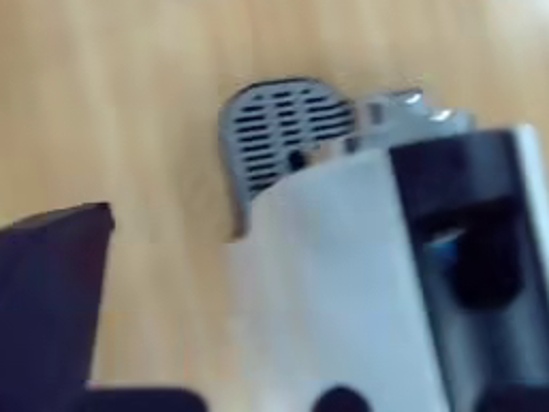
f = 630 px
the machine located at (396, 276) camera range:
19.9 centimeters
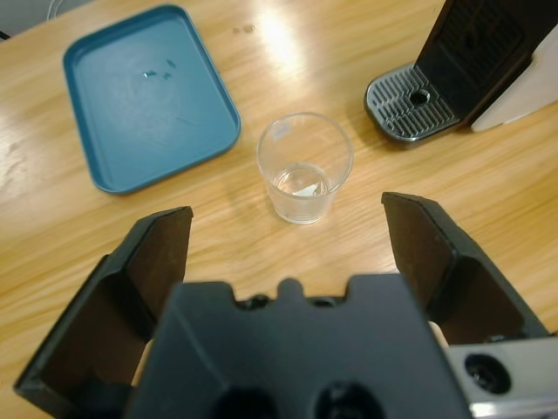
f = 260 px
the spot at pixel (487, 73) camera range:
21.3 centimeters
